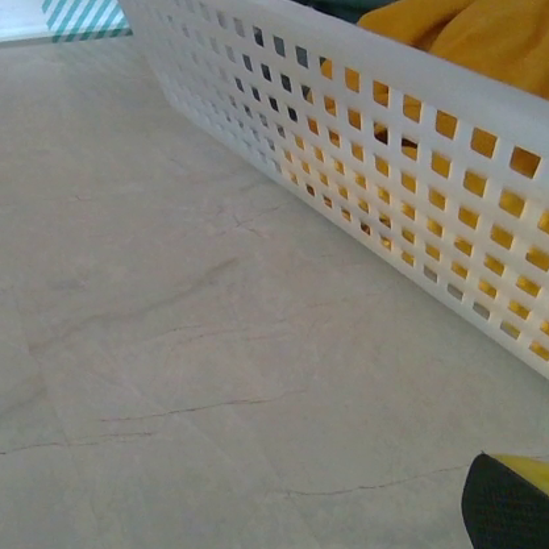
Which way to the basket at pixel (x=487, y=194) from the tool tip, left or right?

With the gripper as reference, the basket at pixel (x=487, y=194) sits to the right.

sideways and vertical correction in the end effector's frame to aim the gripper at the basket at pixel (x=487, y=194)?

The alignment correction needed for the basket at pixel (x=487, y=194) in the end effector's frame is 7.2 centimeters right and 3.7 centimeters up.

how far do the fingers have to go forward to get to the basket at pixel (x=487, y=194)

Ignoring sideways offset, the basket at pixel (x=487, y=194) is ahead of the fingertips along the gripper's pointing direction by 6.1 centimeters.

